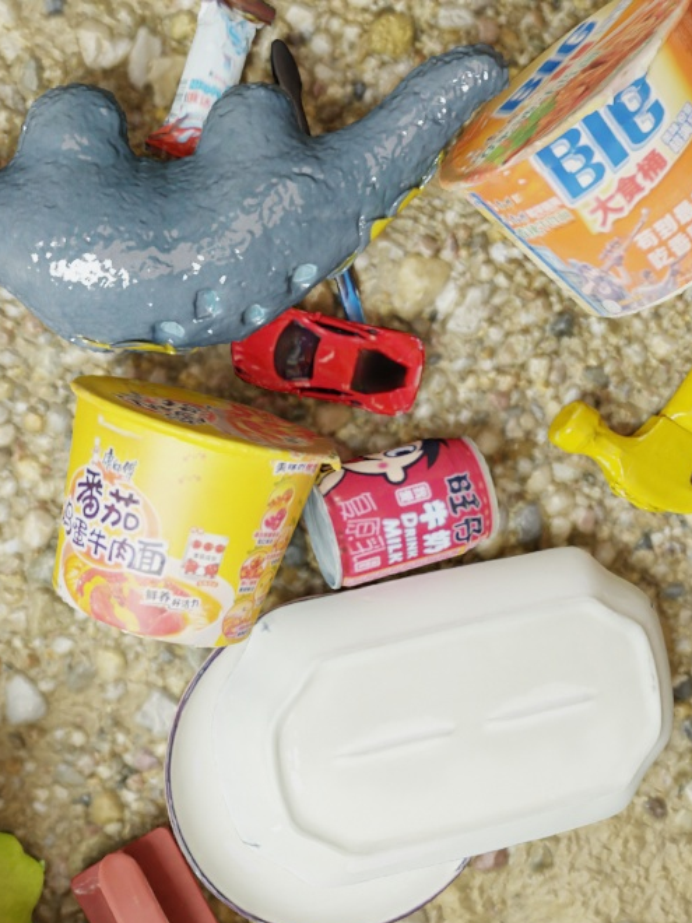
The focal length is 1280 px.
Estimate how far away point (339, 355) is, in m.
0.688
